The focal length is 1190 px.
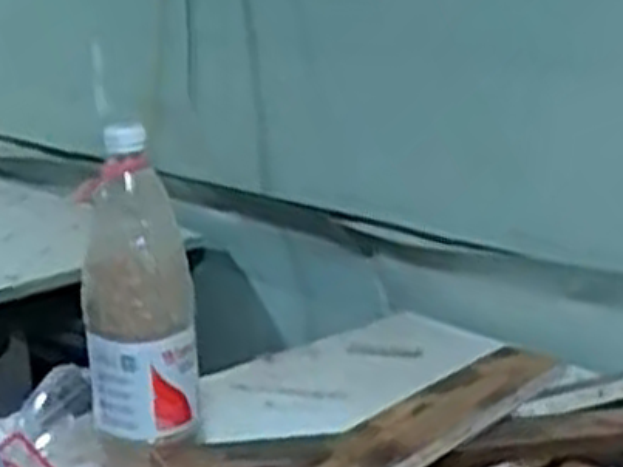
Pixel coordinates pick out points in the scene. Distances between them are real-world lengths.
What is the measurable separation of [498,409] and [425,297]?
0.380m

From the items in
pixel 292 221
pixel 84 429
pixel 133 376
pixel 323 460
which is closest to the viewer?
pixel 323 460

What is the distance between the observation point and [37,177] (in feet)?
7.226

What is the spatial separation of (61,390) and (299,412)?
0.831 ft

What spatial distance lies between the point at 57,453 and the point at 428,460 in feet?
1.193

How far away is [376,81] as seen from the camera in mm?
1633

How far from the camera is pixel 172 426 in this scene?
95.9 centimetres

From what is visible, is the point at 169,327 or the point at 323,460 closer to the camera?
the point at 323,460

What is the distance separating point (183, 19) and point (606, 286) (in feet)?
2.255

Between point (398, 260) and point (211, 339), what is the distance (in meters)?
0.448

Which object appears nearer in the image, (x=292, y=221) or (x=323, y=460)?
(x=323, y=460)

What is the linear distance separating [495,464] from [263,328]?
0.812m

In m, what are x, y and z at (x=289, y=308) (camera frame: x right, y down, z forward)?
(-0.031, 0.106, 1.687)

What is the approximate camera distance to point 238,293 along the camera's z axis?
5.787 ft

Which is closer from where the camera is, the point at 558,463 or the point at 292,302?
the point at 558,463

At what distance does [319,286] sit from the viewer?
1622 mm

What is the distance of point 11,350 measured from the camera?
6.950 ft

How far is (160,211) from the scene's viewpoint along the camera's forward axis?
0.929m

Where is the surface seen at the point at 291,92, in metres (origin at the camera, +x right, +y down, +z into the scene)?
(-0.028, -0.198, 1.667)

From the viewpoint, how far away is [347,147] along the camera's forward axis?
171.0 cm

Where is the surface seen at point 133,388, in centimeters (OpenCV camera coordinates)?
(-14.3, 12.5, 94.7)

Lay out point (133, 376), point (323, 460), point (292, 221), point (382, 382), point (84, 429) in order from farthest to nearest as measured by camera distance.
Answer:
point (292, 221), point (382, 382), point (84, 429), point (133, 376), point (323, 460)

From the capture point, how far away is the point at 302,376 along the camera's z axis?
1.240 meters
